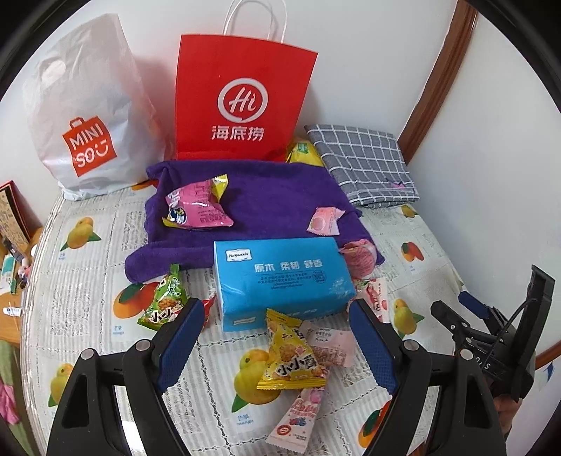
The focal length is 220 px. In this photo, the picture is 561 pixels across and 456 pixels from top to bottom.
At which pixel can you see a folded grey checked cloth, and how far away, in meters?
[364, 165], 0.488 meters

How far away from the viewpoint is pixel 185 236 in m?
0.28

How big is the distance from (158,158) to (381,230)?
0.46 meters

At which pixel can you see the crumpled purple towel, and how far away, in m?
(262,203), 0.368 m

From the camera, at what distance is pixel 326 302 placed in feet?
0.75

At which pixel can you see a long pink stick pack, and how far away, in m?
[298, 417], 0.154 m

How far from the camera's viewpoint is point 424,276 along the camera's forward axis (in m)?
0.36

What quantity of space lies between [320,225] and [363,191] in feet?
0.52

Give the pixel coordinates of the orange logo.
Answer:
(89,146)

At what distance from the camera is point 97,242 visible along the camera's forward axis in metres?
0.24

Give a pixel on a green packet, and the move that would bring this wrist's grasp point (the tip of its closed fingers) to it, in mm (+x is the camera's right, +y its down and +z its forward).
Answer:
(164, 302), offset (-111, 23, 58)

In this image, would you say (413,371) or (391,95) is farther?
(391,95)

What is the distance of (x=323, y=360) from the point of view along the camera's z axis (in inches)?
8.12

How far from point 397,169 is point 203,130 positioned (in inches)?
21.07

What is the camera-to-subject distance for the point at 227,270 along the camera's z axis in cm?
21.2

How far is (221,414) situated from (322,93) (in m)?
0.62

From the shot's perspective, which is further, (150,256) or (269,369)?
(150,256)

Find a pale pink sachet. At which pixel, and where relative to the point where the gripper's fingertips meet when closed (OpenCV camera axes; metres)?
(327, 346), offset (0.056, 0.077, 0.082)

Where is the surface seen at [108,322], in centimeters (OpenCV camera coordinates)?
(-20.0, 9.4, 18.6)

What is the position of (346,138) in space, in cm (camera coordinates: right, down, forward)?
(18.0, -27.0, 48.2)

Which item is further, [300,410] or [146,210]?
[146,210]

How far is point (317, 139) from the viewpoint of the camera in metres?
0.45

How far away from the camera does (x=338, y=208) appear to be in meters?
0.38
